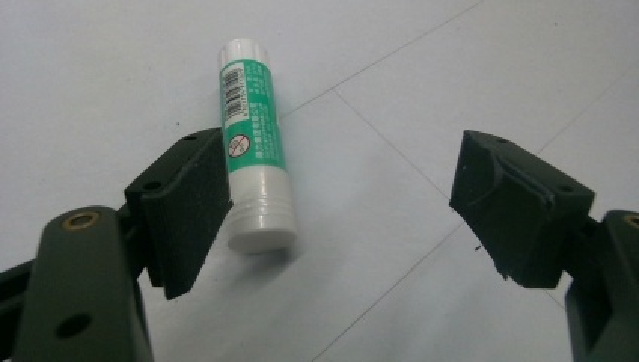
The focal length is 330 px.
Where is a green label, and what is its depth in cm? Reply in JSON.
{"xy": [249, 116], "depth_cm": 13.0}
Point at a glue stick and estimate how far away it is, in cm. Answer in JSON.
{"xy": [259, 217], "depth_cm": 11.1}
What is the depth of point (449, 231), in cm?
13.7
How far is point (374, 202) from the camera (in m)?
0.142
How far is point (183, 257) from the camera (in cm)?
7.8
